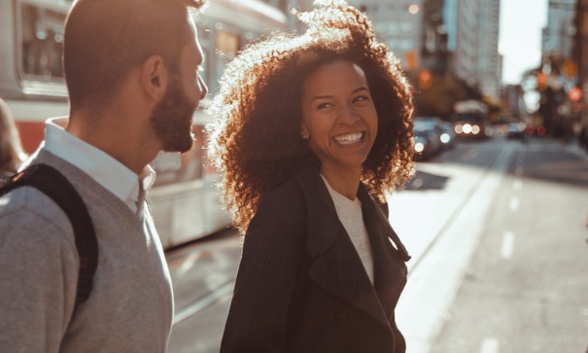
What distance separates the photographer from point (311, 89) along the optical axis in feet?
8.49

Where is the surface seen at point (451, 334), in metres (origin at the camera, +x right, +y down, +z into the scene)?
(1.41, 1.40, 7.36)

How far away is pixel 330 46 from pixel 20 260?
138 centimetres

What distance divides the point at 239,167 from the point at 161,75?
859mm

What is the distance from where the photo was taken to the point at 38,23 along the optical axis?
7.81 meters

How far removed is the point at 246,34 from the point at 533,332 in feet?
23.8

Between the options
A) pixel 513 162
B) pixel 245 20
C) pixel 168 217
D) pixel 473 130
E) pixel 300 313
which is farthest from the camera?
pixel 473 130

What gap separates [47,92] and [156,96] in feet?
21.4

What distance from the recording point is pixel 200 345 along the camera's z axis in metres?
6.84

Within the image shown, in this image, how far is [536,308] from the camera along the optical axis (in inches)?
331

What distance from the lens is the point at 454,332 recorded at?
24.4ft

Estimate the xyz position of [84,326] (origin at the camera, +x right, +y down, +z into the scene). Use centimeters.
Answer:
(-41, 29, 165)

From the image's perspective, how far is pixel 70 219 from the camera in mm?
1609

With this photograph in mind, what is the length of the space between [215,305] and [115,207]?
6.53 metres

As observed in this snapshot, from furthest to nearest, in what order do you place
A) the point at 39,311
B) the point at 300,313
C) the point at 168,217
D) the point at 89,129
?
the point at 168,217
the point at 300,313
the point at 89,129
the point at 39,311

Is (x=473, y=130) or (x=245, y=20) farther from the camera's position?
(x=473, y=130)

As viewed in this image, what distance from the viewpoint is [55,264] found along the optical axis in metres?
1.54

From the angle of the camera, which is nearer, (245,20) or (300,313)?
(300,313)

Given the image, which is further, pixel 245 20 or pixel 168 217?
pixel 245 20

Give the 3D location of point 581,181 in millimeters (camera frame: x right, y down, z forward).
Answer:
(9298, 164, 26225)

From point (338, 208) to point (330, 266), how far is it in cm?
28

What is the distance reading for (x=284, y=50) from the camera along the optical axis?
2621mm

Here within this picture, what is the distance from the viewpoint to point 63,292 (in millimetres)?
1569
